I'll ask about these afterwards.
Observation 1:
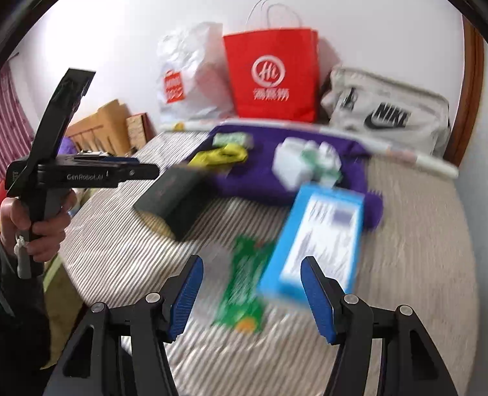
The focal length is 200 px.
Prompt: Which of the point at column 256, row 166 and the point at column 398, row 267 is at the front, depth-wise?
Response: point at column 398, row 267

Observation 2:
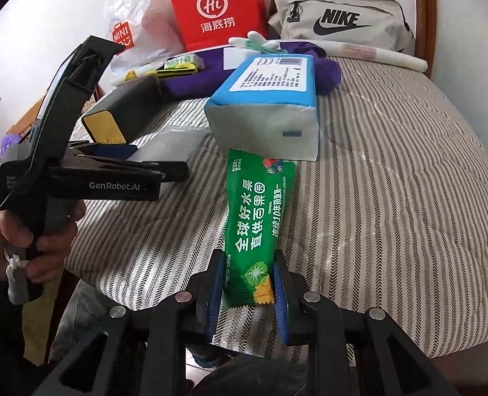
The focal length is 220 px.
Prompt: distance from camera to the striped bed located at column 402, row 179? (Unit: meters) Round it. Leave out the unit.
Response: 0.16

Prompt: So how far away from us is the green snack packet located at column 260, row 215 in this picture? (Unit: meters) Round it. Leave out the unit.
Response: 0.13

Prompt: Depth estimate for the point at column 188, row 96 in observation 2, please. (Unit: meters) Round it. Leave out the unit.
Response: 0.32

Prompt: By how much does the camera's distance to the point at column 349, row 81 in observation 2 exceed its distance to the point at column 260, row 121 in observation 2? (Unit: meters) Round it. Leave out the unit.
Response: 0.13

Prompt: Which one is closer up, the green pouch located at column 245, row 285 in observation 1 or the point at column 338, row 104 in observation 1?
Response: green pouch located at column 245, row 285 in observation 1

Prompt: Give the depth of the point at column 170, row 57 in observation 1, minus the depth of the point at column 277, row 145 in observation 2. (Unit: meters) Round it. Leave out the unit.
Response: 0.27

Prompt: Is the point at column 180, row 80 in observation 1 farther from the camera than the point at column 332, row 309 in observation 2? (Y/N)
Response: Y

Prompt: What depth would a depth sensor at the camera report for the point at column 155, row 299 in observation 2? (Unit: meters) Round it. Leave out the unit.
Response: 0.13

